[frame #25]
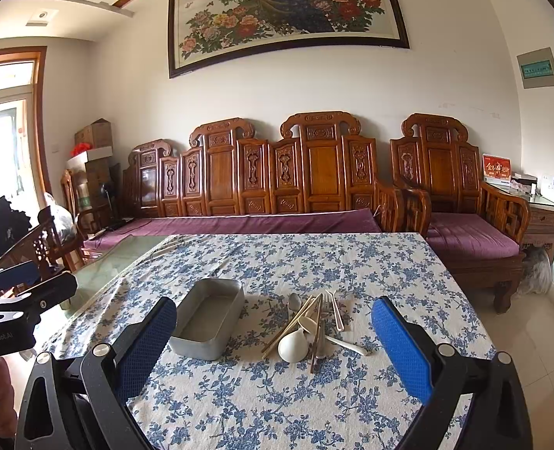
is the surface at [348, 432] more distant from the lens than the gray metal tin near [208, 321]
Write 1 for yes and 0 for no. 0
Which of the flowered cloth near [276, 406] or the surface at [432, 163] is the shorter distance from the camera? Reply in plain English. The flowered cloth near [276, 406] is in front.
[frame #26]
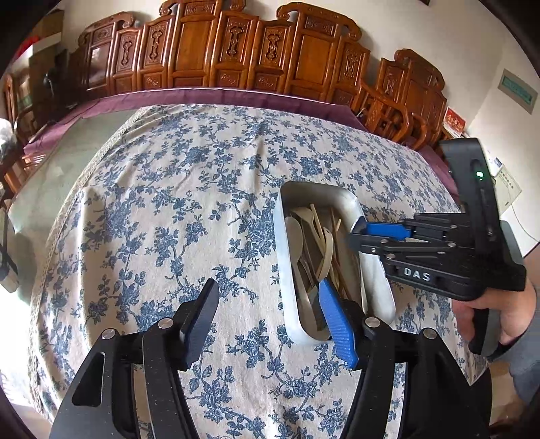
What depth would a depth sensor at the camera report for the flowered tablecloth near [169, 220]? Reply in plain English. It's about 27.1 centimetres away.
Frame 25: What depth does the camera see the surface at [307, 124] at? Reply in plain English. Around 143.6 centimetres.
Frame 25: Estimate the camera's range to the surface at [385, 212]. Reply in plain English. The surface at [385, 212] sits about 110.5 centimetres away.
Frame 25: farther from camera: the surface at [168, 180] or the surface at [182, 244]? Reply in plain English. I'd go with the surface at [168, 180].
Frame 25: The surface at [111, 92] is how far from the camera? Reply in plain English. Roughly 168.3 centimetres.
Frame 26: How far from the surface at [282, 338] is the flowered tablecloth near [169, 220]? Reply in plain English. I get 21.7 centimetres.
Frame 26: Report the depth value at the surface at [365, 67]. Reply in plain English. 89.2 centimetres.
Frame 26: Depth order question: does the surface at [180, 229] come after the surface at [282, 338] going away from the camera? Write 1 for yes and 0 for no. 1
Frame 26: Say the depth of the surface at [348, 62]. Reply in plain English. The camera is 88.3 centimetres from the surface at [348, 62].
